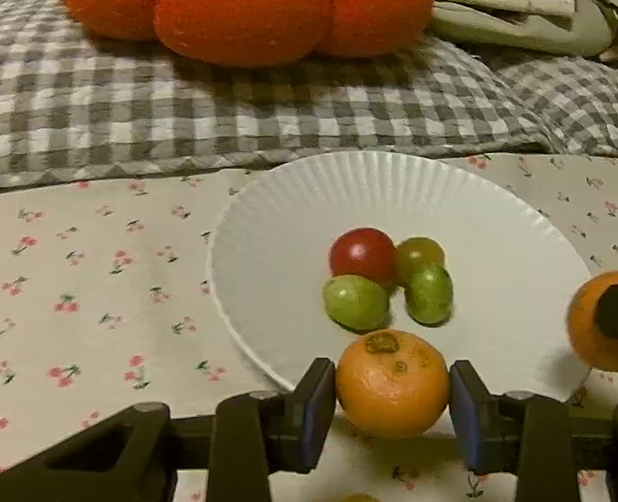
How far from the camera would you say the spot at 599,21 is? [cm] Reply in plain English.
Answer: About 53.5 centimetres from the camera.
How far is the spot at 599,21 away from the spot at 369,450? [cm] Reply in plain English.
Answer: That's roughly 58.4 centimetres.
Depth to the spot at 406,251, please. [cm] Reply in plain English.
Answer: The camera is 29.6 centimetres from the spot at 406,251.
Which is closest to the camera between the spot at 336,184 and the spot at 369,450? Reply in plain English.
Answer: The spot at 369,450 sits closer.
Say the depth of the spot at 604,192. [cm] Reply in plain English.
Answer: The depth is 41.2 centimetres.
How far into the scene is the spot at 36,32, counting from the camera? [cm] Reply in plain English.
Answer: That's 39.3 centimetres.
